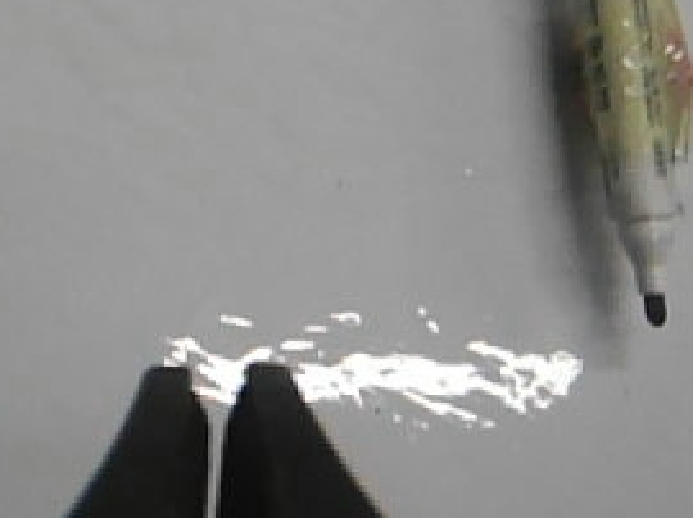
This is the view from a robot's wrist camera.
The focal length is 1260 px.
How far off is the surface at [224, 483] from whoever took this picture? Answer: 10.2 centimeters.
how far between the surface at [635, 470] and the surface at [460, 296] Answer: 5.8 centimeters.
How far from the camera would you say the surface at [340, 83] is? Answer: 31.3 centimeters.
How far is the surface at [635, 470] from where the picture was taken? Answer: 32.1 centimeters.
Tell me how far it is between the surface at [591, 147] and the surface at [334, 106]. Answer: 6.5 centimeters.
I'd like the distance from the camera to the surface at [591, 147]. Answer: 32.4 centimeters.
